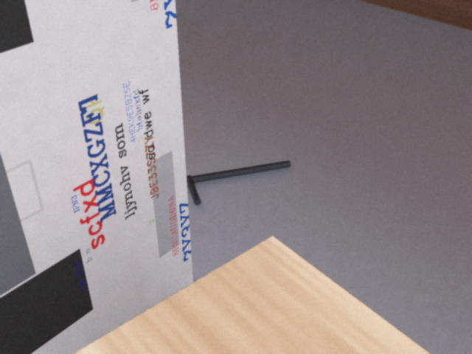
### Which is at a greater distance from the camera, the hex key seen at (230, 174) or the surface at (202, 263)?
Of the hex key seen at (230, 174) and the surface at (202, 263), the one farther from the camera is the hex key seen at (230, 174).

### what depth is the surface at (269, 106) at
From where the picture was taken, the surface at (269, 106) is about 31 centimeters away.

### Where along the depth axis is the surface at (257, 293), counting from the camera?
The surface at (257, 293) has a depth from the camera of 13 centimeters.

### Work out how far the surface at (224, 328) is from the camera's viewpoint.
Along the camera's viewing axis, the surface at (224, 328) is 12 centimeters out.

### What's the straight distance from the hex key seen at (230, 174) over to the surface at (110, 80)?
The distance separating the hex key seen at (230, 174) and the surface at (110, 80) is roughly 13 centimeters.

